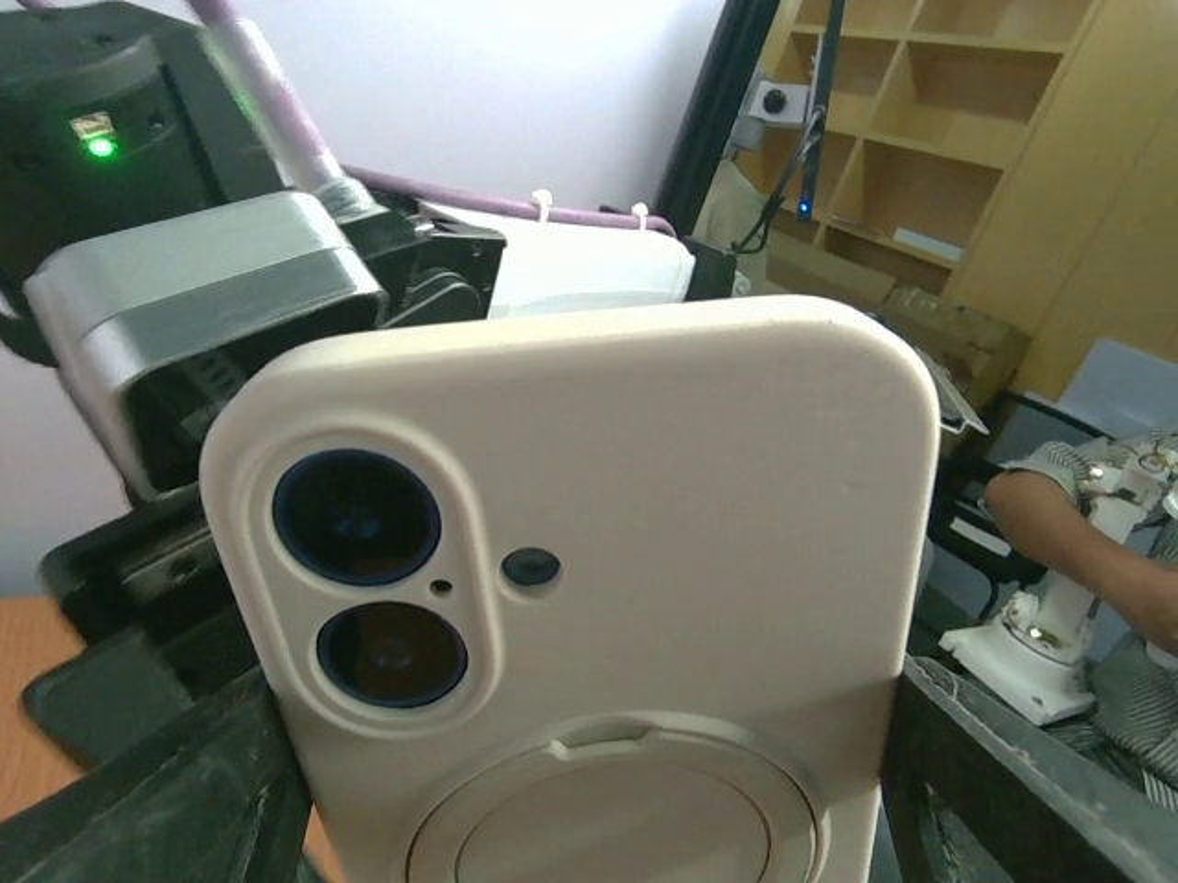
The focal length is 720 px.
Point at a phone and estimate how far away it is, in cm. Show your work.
Position in the image: (571, 571)
Endpoints: (234, 589), (913, 589)
Size in pixels = 913 - 234 = 679 px
Physical size ≈ 7.7 cm
Distance from the camera = focal length · physical size / size in pixels = 720 · 7.7 / 679 = 8.2 cm
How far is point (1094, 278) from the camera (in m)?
2.87
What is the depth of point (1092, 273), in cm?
287.3
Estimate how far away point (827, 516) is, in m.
0.08
